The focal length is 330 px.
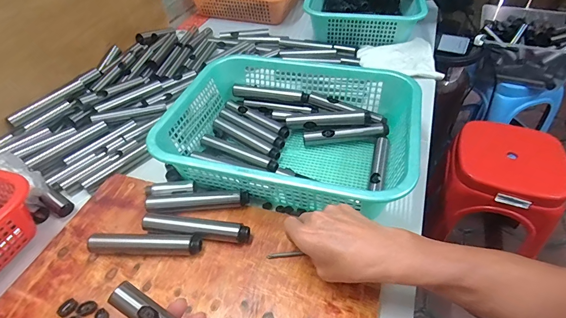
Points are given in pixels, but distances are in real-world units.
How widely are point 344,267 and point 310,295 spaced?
0.279ft

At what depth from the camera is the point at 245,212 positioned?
49.9 centimetres

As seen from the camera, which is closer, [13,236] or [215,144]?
[13,236]

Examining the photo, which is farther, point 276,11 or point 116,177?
point 276,11

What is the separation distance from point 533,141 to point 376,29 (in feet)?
1.720

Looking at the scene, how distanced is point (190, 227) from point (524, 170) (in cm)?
82.6

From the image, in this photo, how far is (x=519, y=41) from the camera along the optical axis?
40.15 inches

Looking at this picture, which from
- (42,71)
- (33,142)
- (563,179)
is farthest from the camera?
(563,179)

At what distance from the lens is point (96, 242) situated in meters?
0.449

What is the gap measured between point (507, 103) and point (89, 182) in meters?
1.264

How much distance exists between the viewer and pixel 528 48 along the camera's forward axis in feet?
3.234

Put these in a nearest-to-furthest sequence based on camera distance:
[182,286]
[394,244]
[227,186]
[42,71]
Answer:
[394,244]
[182,286]
[227,186]
[42,71]

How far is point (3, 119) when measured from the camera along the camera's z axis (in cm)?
59.2

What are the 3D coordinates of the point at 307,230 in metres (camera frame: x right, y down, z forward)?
(0.027, 0.079, 0.370)

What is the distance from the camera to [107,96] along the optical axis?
2.197 feet

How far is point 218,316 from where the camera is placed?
395 mm

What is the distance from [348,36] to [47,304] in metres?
0.795

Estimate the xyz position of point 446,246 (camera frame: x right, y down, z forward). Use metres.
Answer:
(0.173, 0.092, 0.353)

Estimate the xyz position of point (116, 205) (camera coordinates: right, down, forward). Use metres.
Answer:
(-0.259, 0.072, 0.522)

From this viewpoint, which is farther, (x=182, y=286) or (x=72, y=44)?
(x=72, y=44)

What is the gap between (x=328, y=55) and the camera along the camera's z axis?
0.791 m

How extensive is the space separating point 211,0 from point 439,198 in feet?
3.132

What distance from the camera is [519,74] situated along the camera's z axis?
1.054 meters
